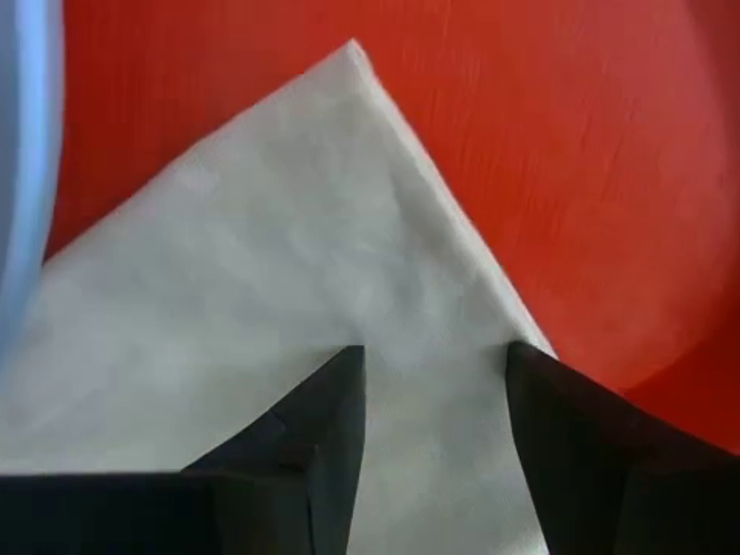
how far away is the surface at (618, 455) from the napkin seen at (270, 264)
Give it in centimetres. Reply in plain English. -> The napkin seen at (270, 264) and the surface at (618, 455) are 7 cm apart.
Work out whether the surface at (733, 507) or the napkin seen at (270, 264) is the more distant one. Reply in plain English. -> Between the surface at (733, 507) and the napkin seen at (270, 264), the one lying at greater depth is the napkin seen at (270, 264).
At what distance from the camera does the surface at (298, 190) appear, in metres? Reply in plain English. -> Along the camera's viewing axis, the surface at (298, 190) is 0.10 m out.
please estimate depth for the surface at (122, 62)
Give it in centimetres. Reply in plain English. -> Seen from the camera, the surface at (122, 62) lies at a depth of 9 cm.
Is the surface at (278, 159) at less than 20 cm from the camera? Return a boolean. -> True
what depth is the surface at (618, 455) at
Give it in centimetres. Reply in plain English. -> From the lens, the surface at (618, 455) is about 6 cm away.
